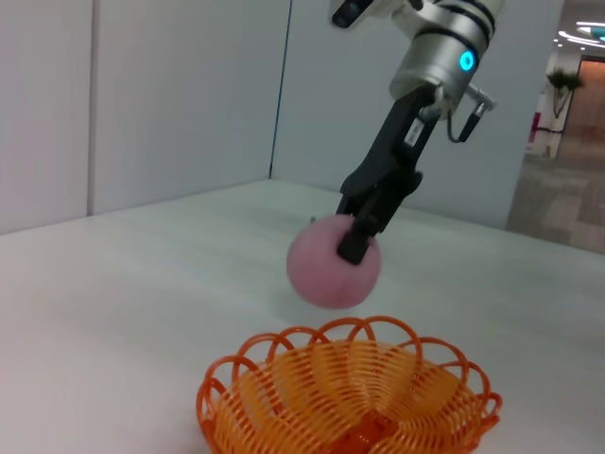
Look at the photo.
Prompt: is the surface at (228, 433) nearer to camera compared to the surface at (279, 263)
True or false?
Response: True.

Prompt: which is nearer, the surface at (39, 247) or the surface at (233, 114)
Response: The surface at (39, 247), it seems.

Prompt: ok so the surface at (117, 433) and the surface at (528, 358), which one is further away from the camera in this shot
Response: The surface at (528, 358) is further away.

Prompt: does the surface at (228, 390) sit further than 56 cm away from the lens
True or false?
Response: False.

Prompt: Any idea how far the surface at (279, 263) is from the surface at (39, 247)?
Response: The distance is about 21.2 cm.

Prompt: dist the surface at (528, 358) to the surface at (228, 390)?
Response: About 24.9 cm, straight-line.

